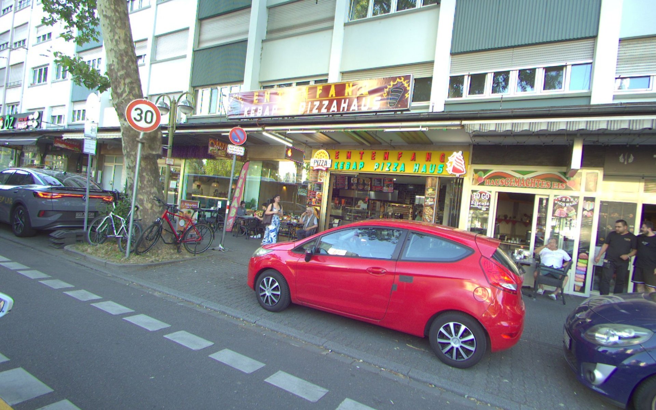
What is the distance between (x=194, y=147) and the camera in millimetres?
14294

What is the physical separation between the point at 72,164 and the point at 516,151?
23.2 meters

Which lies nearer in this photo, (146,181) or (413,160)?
(146,181)

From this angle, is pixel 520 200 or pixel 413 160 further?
pixel 520 200

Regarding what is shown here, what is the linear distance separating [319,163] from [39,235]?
7790 mm

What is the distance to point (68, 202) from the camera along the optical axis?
7960 millimetres

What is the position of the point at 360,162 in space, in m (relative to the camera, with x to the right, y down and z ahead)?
(0.99, -1.56, 10.56)

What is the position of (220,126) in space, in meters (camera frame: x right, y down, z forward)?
(-3.54, -2.73, 10.93)

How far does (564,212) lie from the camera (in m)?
7.98

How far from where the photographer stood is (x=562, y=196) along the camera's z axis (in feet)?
26.1

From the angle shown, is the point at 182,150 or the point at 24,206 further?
the point at 182,150

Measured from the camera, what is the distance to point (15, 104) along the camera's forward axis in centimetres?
2484

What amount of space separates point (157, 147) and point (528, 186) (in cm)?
846

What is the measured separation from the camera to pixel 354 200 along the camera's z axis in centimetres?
1724

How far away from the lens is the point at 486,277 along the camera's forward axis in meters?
3.59

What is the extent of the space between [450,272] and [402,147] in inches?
266

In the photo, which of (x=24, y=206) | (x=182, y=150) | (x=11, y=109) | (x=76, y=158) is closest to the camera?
(x=24, y=206)

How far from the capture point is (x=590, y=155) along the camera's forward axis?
7.73 meters

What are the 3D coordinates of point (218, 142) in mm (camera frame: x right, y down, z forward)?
(-3852, -2388, 11734)

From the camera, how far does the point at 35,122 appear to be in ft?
59.5

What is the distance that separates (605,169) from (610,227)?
4.77 feet

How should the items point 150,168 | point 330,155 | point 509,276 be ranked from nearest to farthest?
point 509,276 → point 150,168 → point 330,155

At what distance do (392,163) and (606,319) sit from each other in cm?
728
